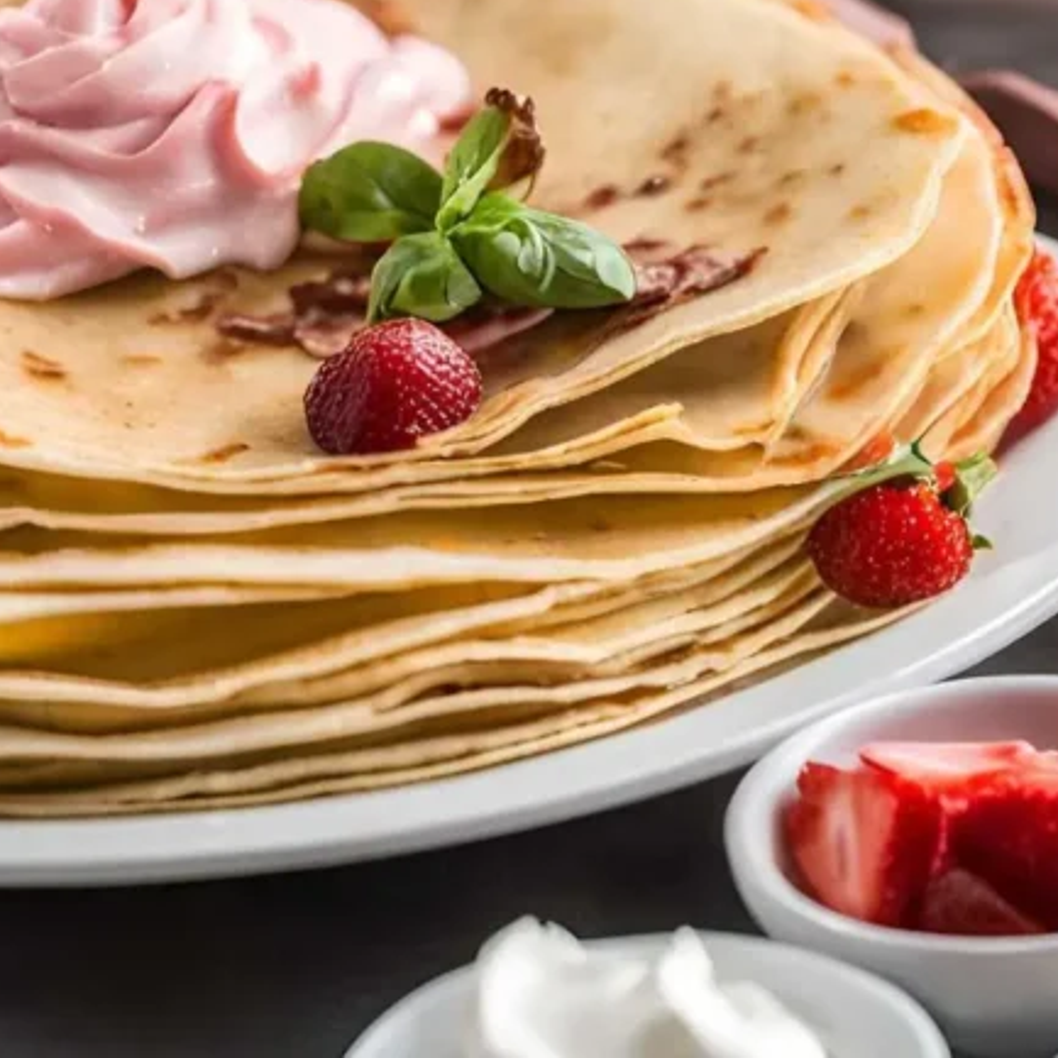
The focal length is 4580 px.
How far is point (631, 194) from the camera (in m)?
1.02
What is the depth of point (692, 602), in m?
0.91
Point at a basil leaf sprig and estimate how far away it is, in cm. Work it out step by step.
Pixel: (463, 226)
Endpoints: (304, 182), (634, 269)
Size in pixels = √((634 − 304)² + (269 − 182)²) = 341 px
Real size ≈ 7.0 cm
Distance from the camera = focal length × real size / size in pixels = 4580 × 7.0 / 341 = 94.0 cm
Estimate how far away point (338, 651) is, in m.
0.88
